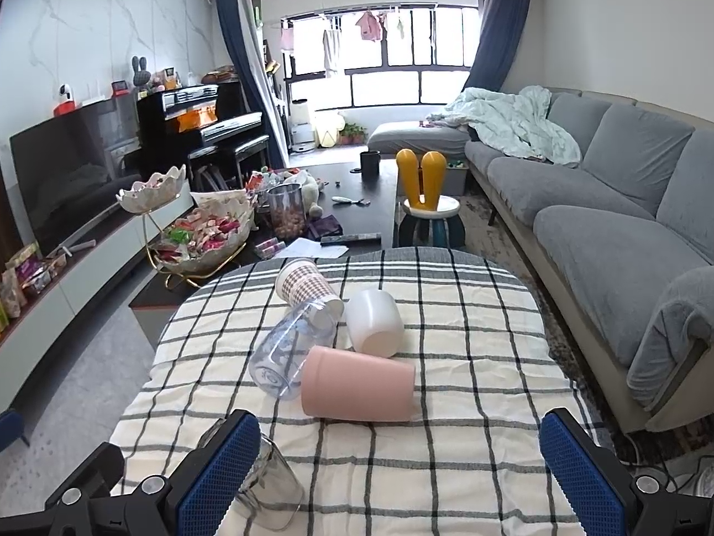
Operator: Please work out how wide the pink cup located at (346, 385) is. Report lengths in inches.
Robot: Looks like 2.6 in.
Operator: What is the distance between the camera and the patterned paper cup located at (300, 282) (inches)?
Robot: I'd say 17.8 in.
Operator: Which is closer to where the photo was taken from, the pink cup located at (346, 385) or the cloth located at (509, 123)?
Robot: Looks like the pink cup.
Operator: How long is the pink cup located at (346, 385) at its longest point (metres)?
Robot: It's 0.106 m long.
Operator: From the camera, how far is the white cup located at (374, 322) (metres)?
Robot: About 0.390 m.
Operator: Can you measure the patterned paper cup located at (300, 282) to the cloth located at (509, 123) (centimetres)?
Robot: About 219.1 cm.
